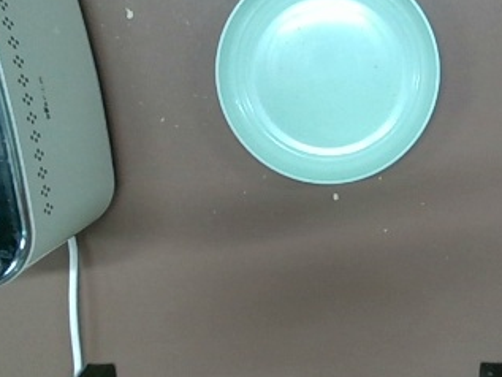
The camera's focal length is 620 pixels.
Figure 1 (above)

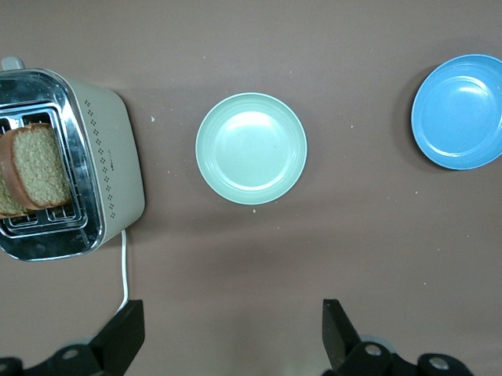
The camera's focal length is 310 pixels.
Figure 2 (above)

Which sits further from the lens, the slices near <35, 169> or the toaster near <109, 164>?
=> the toaster
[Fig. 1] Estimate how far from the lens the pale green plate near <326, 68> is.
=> 551mm
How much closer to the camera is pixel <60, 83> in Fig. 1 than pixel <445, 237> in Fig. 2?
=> 90mm
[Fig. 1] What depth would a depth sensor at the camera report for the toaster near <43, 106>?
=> 471mm
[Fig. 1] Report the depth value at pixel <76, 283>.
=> 638mm
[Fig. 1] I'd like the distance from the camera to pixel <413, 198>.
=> 572mm
